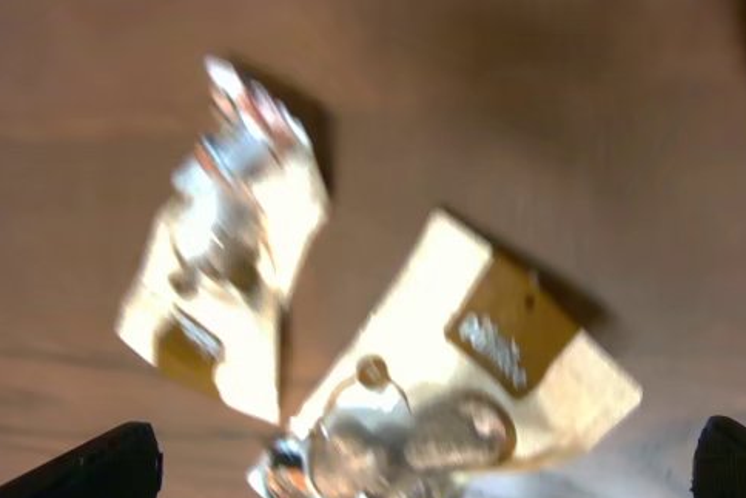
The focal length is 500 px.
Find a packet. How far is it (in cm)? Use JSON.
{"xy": [242, 218], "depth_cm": 32.9}
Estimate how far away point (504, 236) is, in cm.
31.5
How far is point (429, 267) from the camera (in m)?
0.328
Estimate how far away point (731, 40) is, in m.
0.275
